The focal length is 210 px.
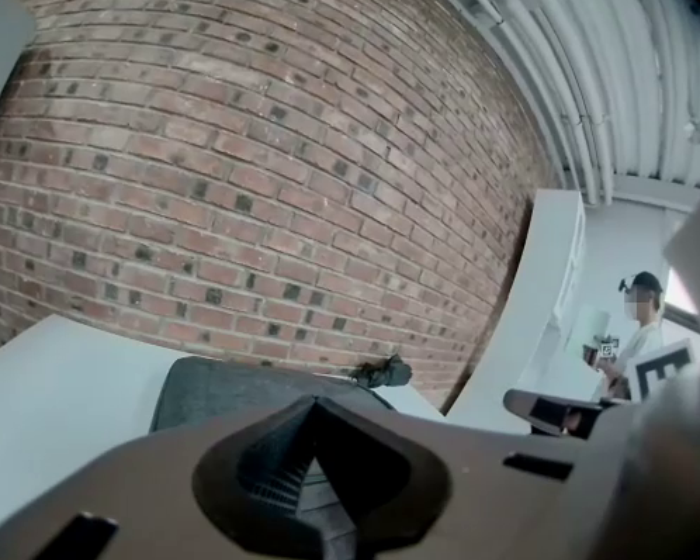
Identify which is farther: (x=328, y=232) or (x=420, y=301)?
(x=420, y=301)

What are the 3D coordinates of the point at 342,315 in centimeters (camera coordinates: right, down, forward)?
(-2.2, 10.9, 64.0)

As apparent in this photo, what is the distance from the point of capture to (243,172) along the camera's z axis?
41.7cm

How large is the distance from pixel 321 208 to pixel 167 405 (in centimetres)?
51.2

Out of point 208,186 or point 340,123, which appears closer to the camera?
point 208,186

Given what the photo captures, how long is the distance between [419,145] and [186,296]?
809mm

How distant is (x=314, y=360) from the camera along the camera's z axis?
63.4 cm

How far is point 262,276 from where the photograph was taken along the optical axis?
49.6cm

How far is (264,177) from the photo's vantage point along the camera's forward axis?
1.456 ft

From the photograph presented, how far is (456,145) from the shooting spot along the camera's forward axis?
712mm

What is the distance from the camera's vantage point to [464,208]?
2.632 feet

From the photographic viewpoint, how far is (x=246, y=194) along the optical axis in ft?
1.420

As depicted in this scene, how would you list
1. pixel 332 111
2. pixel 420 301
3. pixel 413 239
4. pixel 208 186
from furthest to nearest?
pixel 420 301 → pixel 413 239 → pixel 332 111 → pixel 208 186

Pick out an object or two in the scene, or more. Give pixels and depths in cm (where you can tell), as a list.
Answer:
- backpack (229,390): 23.7 cm
- grey strap (309,474)

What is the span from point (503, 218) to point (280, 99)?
110.2 cm

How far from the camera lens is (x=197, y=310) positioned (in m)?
0.432

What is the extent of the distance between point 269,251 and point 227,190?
6.84 inches

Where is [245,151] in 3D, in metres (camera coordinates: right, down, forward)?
(-0.226, -0.299, 0.406)
